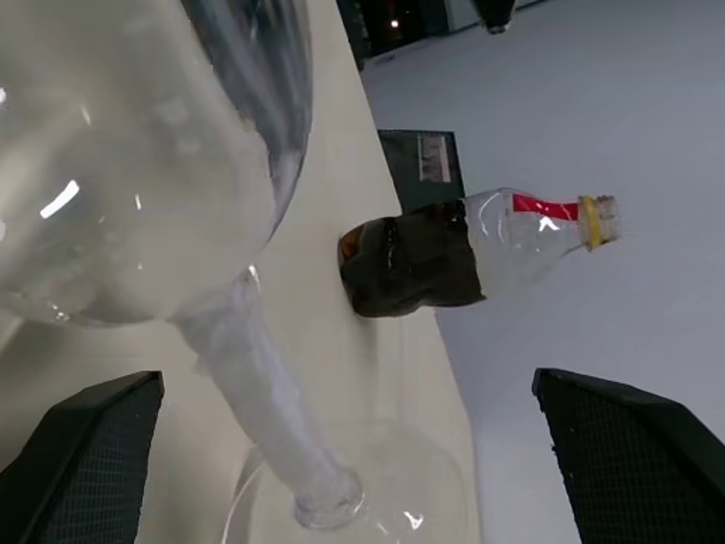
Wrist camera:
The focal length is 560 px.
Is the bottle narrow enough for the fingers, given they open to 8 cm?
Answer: Yes.
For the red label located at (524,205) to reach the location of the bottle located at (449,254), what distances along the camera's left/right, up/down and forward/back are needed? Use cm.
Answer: 3.9 cm to the left; 2.6 cm down; 1.1 cm forward.
